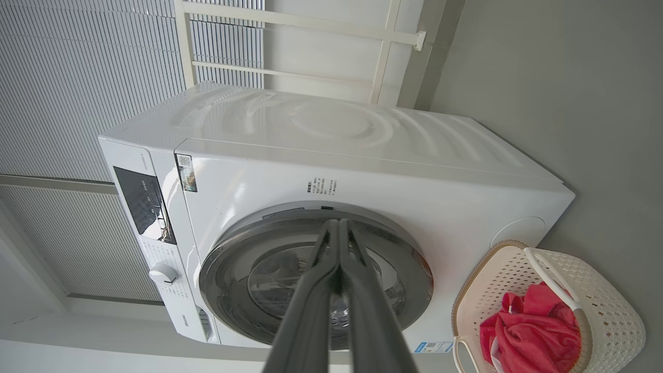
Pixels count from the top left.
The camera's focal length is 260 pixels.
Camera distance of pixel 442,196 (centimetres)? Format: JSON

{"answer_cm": 42.0}

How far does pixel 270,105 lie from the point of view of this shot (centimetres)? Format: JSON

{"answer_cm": 63.1}

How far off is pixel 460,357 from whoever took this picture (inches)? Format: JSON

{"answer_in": 20.7}

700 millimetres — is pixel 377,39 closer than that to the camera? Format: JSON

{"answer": false}

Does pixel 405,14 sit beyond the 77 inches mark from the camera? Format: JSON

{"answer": false}

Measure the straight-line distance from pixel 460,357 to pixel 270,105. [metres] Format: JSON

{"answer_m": 0.711}

